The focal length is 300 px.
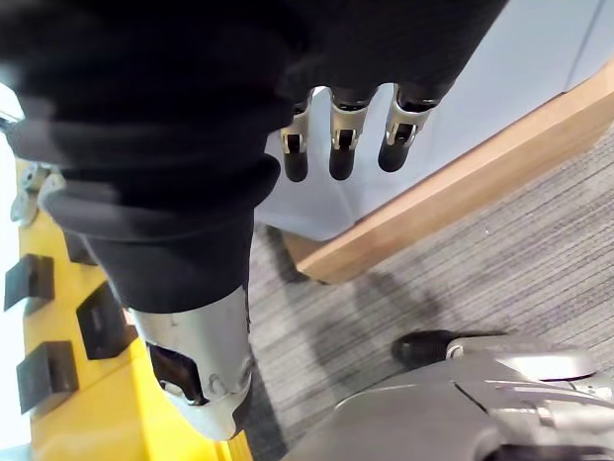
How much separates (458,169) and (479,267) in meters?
0.21

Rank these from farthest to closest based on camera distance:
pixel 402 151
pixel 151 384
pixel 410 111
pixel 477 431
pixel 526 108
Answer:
pixel 151 384 → pixel 526 108 → pixel 402 151 → pixel 410 111 → pixel 477 431

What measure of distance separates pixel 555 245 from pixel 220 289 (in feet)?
2.04

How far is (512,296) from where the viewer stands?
516 mm

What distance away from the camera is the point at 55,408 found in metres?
0.55

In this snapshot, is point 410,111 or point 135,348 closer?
point 410,111

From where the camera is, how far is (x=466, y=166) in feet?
1.41

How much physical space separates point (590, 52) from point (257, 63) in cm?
48.1

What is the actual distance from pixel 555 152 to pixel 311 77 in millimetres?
561

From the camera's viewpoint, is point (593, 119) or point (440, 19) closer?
point (440, 19)

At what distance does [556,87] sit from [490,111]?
0.10m

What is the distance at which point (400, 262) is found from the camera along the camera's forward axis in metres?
0.60

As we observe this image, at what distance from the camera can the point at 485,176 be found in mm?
454

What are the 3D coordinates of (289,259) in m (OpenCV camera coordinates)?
(-0.043, 0.068, 0.699)

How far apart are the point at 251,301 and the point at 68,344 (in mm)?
377

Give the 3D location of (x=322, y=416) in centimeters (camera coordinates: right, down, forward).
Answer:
(3.0, 36.5, 57.7)

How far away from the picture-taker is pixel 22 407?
0.53 m

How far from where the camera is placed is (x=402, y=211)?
0.45 meters

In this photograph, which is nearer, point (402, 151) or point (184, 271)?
point (184, 271)

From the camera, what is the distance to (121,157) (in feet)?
0.15

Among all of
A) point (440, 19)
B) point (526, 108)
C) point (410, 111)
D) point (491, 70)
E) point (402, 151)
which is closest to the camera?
point (440, 19)

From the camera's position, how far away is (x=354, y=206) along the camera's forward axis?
398mm

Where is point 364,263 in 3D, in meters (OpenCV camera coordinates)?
(0.109, 0.063, 0.579)
